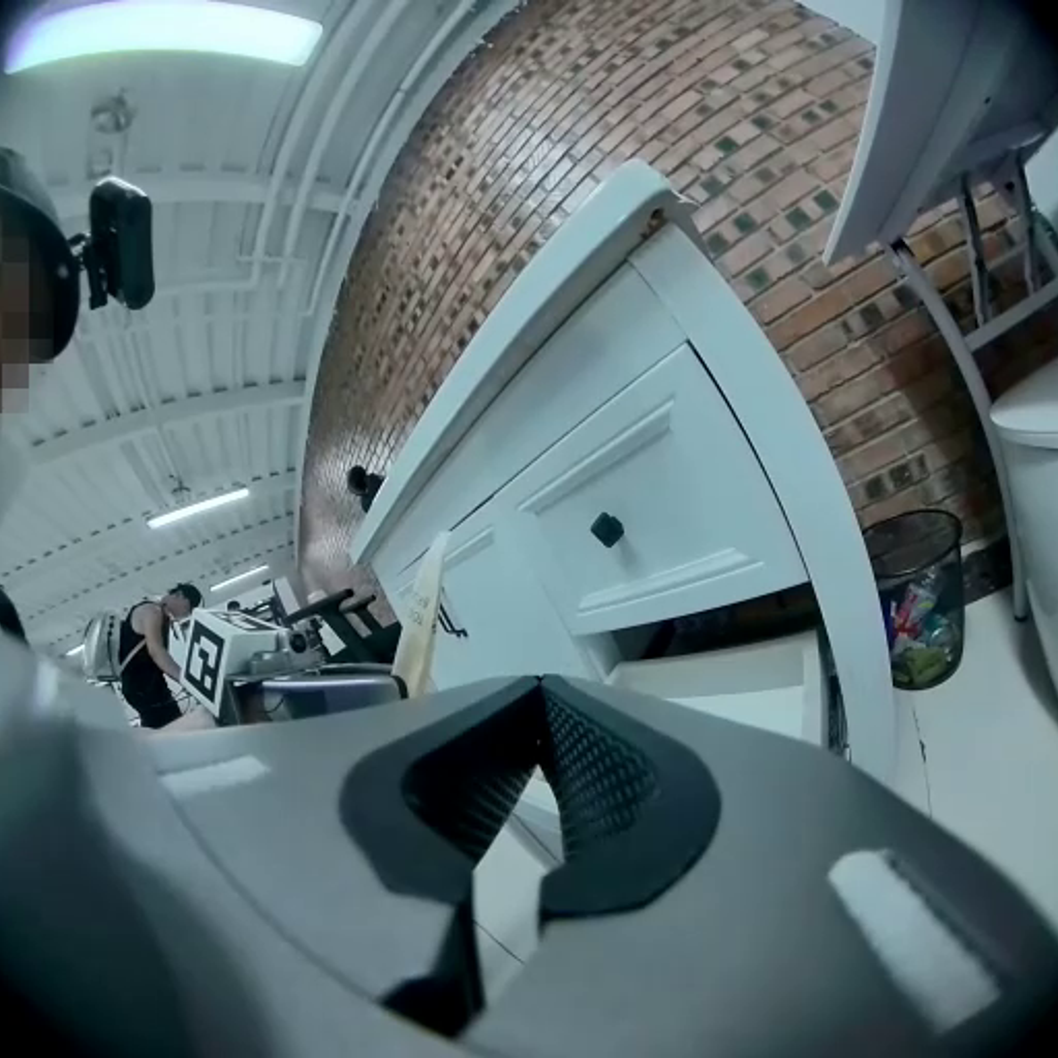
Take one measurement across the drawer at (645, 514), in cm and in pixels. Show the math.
Real size ≈ 21.3 cm
Edges: (589, 418), (702, 609)
Apparent size = √((702 - 589)² + (609 - 418)²) = 222 px
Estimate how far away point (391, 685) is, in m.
0.179
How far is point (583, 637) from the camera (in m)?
0.406
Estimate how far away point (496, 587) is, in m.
0.480
